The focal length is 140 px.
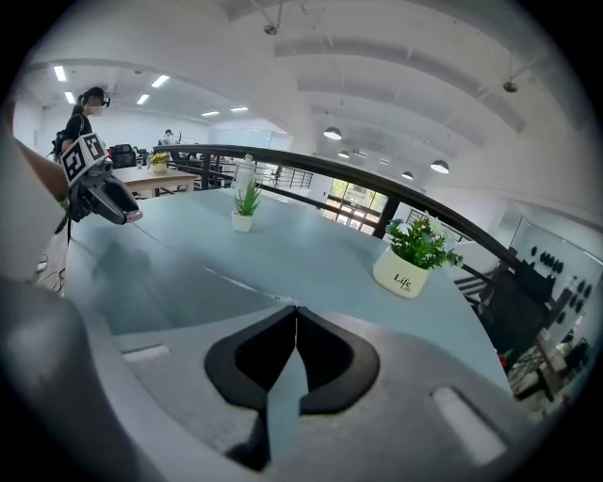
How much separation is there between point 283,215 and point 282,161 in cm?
42.5

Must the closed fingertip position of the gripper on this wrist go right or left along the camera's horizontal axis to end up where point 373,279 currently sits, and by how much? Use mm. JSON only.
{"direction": "right", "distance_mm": 186}

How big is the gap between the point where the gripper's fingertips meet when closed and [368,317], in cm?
17.4

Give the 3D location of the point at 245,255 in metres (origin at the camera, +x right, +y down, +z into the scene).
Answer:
(-0.103, 0.034, 0.272)

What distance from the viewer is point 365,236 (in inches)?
22.55

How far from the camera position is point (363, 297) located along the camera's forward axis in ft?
0.796

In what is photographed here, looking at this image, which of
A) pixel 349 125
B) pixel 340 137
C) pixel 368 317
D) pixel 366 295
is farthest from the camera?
pixel 349 125

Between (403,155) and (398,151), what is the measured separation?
29.2 centimetres

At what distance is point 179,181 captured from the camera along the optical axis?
85.4cm

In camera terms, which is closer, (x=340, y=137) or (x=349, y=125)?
(x=340, y=137)

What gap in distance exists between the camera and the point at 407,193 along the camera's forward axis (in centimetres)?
56.1

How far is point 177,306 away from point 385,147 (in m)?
6.581

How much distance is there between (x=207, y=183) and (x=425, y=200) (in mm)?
1566

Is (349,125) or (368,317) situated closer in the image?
(368,317)

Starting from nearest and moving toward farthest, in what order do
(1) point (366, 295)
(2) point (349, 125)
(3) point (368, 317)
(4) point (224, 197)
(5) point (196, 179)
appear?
(3) point (368, 317) → (1) point (366, 295) → (4) point (224, 197) → (5) point (196, 179) → (2) point (349, 125)

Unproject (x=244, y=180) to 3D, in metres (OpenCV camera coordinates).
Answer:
(-0.219, -0.240, 0.546)

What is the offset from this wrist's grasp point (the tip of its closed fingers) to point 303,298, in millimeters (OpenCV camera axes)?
(17, 42, 107)

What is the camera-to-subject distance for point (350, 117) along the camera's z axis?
3724 millimetres

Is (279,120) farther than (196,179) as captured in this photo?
Yes

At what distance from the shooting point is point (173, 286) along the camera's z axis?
16.0 cm

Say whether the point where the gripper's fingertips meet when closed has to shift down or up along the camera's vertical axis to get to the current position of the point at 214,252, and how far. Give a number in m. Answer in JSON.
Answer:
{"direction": "up", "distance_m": 0.025}

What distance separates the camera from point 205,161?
103.3 cm

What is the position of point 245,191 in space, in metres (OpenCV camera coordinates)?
(-0.219, -0.198, 0.567)

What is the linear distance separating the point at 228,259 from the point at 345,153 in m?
6.373

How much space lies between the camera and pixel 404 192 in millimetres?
566

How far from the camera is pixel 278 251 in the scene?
0.315 m

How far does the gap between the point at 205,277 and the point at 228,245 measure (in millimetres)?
102
